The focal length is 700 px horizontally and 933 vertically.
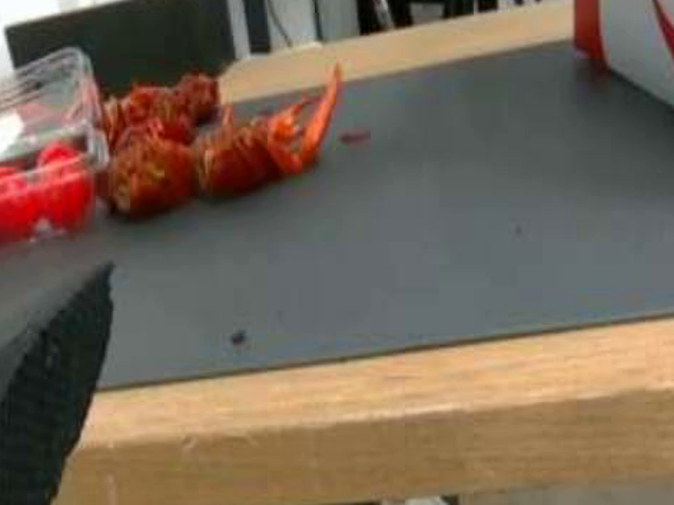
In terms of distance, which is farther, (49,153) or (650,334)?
(49,153)

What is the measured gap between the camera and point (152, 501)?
8.21 inches

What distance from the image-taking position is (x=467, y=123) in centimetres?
41.4

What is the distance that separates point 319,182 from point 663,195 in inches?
6.75

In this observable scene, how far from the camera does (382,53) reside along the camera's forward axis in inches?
27.50

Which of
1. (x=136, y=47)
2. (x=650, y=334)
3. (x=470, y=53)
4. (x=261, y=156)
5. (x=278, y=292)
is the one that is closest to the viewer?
(x=650, y=334)

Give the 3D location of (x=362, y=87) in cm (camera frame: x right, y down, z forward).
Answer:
(2.1, -9.9, 55.7)

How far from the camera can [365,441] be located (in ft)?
0.630

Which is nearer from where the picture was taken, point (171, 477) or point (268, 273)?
point (171, 477)

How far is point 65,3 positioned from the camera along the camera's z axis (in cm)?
87.2

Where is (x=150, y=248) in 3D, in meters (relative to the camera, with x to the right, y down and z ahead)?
(-0.090, -0.001, 0.336)

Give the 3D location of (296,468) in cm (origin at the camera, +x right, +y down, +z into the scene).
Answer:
(-1.1, 4.6, 19.8)

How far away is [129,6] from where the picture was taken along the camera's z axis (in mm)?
743

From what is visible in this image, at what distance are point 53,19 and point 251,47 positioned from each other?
77.6 centimetres

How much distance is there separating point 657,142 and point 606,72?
0.143 metres

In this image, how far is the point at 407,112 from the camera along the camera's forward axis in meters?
0.464

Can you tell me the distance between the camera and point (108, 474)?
20.9 cm

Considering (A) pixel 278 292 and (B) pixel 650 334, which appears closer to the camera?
(B) pixel 650 334

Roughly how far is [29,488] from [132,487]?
0.124 metres

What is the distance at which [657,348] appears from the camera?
188 millimetres

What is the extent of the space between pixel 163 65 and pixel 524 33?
38.4 cm

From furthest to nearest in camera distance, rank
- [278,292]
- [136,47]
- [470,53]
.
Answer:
1. [136,47]
2. [470,53]
3. [278,292]
